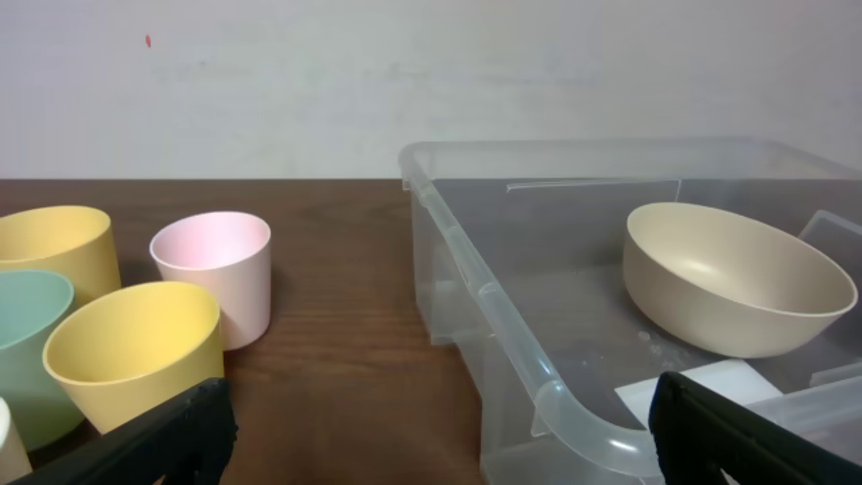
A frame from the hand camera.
(1) How far is the cream bowl at 734,275 from where the picture was taken? Tell me briefly.
Solution: Approximately 387 mm.
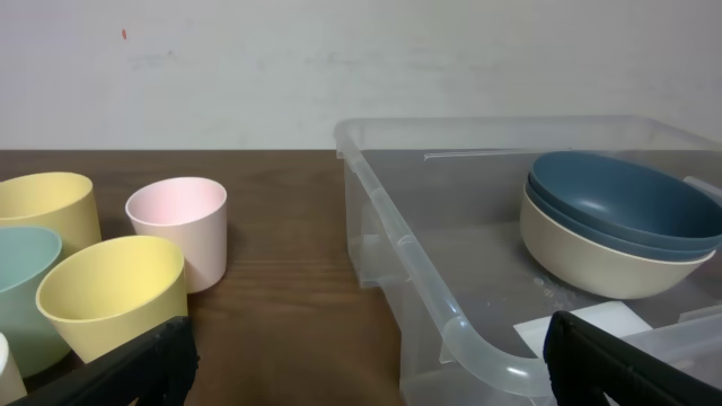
(2) How far is the cream bowl at 598,258 from where the picture was taken? Tell me briefly.
Solution: Approximately 310 mm.
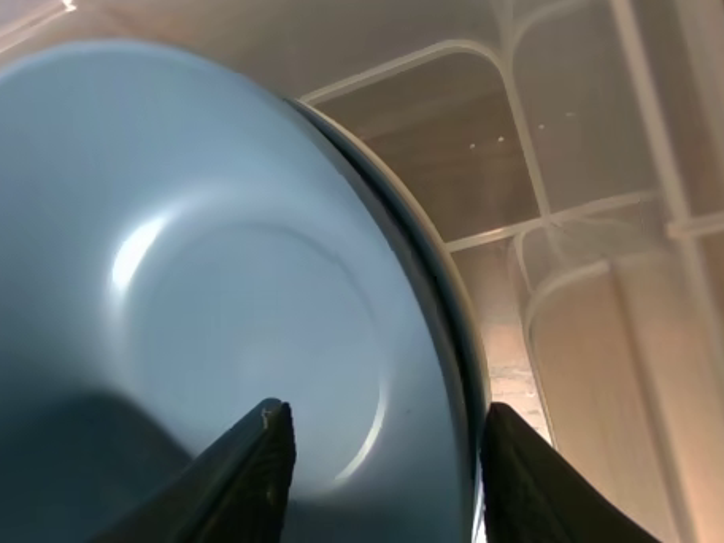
(3) How far is the blue bowl at 150,304 from where the picture was taken? Tell me briefly.
Solution: Approximately 164 mm.
